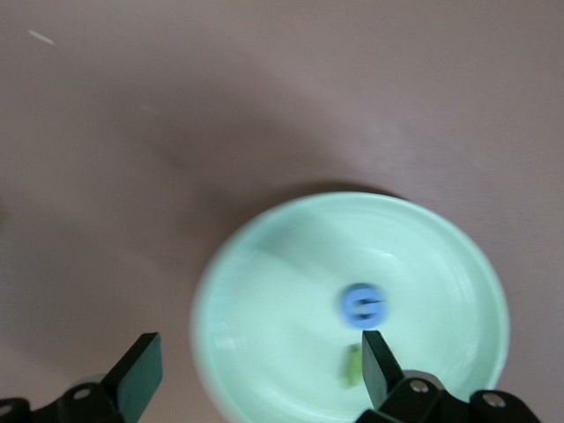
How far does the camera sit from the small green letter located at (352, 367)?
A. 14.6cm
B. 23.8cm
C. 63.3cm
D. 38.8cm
B. 23.8cm
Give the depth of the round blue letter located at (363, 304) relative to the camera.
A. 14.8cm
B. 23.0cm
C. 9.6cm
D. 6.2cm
B. 23.0cm
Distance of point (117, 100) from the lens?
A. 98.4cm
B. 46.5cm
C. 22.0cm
C. 22.0cm
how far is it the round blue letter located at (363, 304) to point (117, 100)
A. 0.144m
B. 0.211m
B. 0.211m
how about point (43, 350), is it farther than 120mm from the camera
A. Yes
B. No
A. Yes
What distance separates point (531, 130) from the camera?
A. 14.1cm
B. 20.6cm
B. 20.6cm
